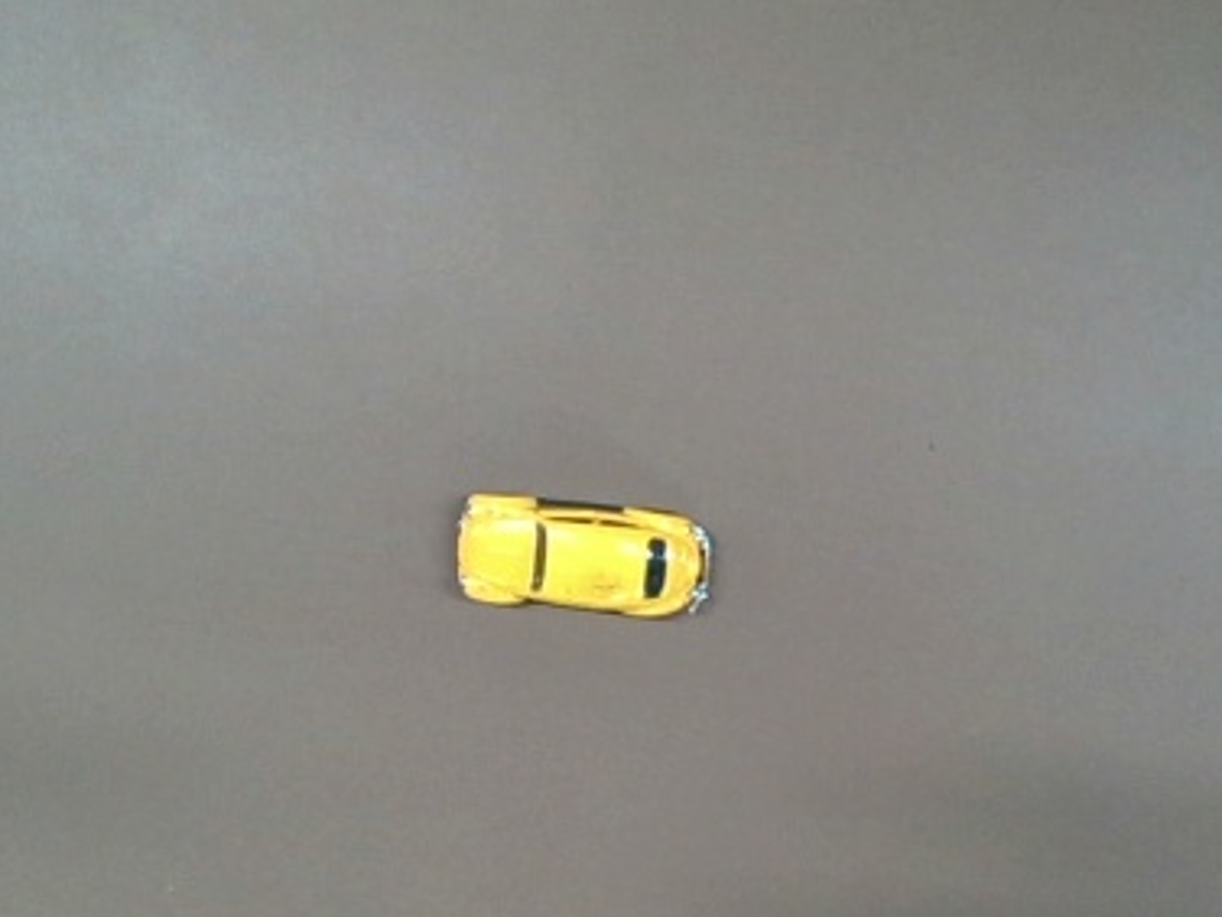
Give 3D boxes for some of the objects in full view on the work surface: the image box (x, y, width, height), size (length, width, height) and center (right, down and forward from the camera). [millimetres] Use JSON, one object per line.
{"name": "yellow toy car", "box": [458, 494, 254, 124], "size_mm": [105, 46, 39], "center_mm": [-12, 40, 545]}

